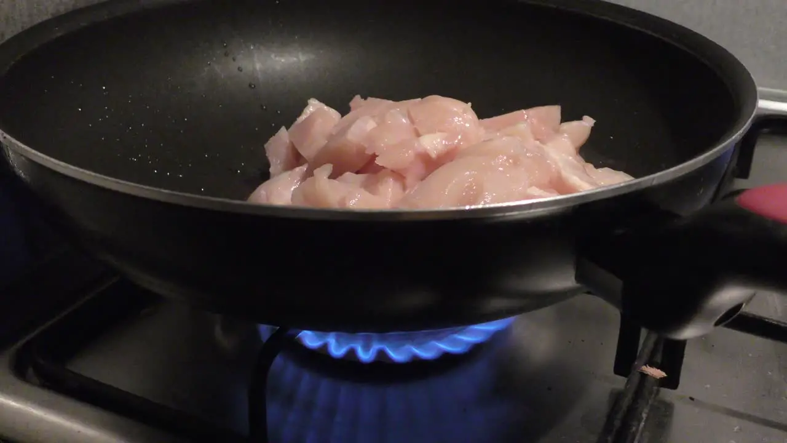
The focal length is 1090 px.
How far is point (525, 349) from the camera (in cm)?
40.2
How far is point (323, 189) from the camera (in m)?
0.394
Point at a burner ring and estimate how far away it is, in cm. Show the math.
Pixel: (399, 344)
Endpoints: (261, 327), (511, 322)
Apparent size = √((511 − 261)² + (327 − 322)²) = 250 px
Real size ≈ 8.7 cm
Depth = focal length × real size ÷ apparent size = 1090 × 8.7 ÷ 250 = 37.9 cm
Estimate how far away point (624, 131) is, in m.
0.454
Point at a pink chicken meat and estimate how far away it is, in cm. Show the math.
Pixel: (425, 155)
Endpoints: (267, 159), (626, 174)
Apparent size = √((626 − 267)² + (174 − 159)²) = 359 px
Real size ≈ 13.8 cm
Depth = focal length × real size ÷ apparent size = 1090 × 13.8 ÷ 359 = 41.9 cm
